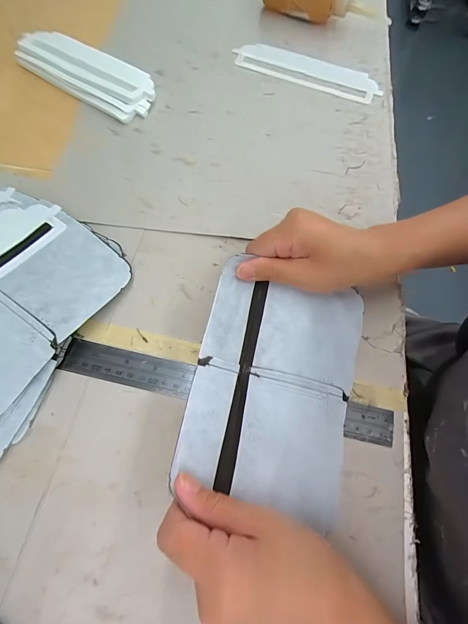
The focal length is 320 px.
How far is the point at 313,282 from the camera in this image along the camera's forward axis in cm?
25.6

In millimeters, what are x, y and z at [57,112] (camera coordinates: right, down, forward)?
(-203, -229, 370)

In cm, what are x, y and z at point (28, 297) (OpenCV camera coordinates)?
(-17.2, -1.3, 27.0)

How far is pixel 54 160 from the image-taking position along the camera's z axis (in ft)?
1.129

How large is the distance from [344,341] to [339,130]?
0.260 metres

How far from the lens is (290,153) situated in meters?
0.361

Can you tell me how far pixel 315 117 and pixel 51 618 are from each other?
1.691ft

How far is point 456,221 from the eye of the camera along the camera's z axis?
0.265 meters

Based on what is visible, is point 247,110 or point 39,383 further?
point 247,110

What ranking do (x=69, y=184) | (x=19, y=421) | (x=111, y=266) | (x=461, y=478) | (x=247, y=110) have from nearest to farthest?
(x=461, y=478)
(x=19, y=421)
(x=111, y=266)
(x=69, y=184)
(x=247, y=110)

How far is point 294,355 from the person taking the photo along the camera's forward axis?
25.3 cm

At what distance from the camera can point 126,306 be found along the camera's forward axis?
0.296 metres

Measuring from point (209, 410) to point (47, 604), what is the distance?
16.9 centimetres

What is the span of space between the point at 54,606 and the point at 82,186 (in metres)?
0.354

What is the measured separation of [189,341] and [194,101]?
29.2 cm

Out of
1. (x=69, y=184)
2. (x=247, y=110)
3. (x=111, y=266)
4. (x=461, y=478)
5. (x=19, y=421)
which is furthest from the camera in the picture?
(x=247, y=110)

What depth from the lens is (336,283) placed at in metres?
0.256

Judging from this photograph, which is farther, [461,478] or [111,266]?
[111,266]

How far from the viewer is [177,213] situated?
33.1cm

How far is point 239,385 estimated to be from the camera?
24.1 centimetres

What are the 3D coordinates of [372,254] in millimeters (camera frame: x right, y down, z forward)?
(106, -44, 246)

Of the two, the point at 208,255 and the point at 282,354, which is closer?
the point at 282,354

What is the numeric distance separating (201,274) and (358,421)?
0.623ft
